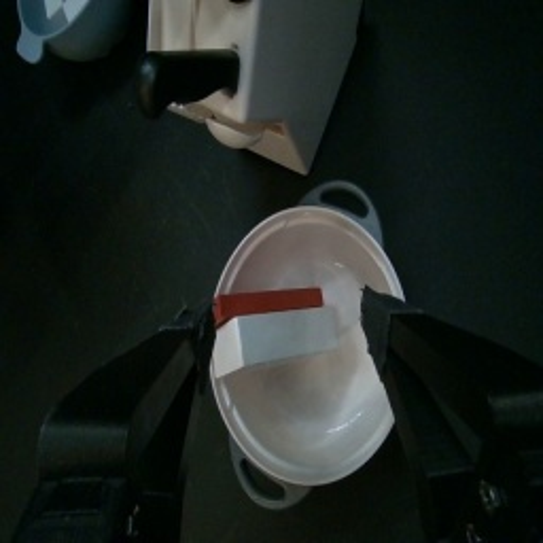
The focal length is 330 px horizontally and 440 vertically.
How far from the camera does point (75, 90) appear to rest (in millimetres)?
345

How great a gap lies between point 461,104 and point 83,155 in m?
0.328

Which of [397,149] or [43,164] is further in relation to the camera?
[43,164]

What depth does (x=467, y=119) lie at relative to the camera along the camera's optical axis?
0.212 m

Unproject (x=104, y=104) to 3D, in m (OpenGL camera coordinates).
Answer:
(-0.166, 0.122, -0.325)

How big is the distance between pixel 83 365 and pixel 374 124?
0.909 feet

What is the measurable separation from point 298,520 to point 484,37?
10.46 inches

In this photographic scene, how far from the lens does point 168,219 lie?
0.277 meters

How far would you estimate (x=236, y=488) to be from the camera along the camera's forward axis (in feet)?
0.752

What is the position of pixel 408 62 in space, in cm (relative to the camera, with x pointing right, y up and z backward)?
(9.4, 10.9, -23.1)

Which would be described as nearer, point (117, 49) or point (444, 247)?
point (444, 247)

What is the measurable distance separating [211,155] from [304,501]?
8.02 inches

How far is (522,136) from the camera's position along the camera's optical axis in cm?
20.0

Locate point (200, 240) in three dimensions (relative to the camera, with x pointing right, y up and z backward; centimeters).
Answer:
(-5.8, 1.7, -26.4)

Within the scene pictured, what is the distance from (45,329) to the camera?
1.003ft

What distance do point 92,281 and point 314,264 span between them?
205 millimetres

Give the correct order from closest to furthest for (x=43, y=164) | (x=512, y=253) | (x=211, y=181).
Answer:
(x=512, y=253) < (x=211, y=181) < (x=43, y=164)

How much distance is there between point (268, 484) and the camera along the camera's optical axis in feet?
0.731

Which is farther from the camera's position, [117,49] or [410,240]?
[117,49]

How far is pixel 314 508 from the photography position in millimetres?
211

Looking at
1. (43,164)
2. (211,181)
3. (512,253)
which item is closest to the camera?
(512,253)

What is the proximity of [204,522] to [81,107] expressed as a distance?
314 mm

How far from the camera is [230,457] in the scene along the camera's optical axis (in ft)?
0.768
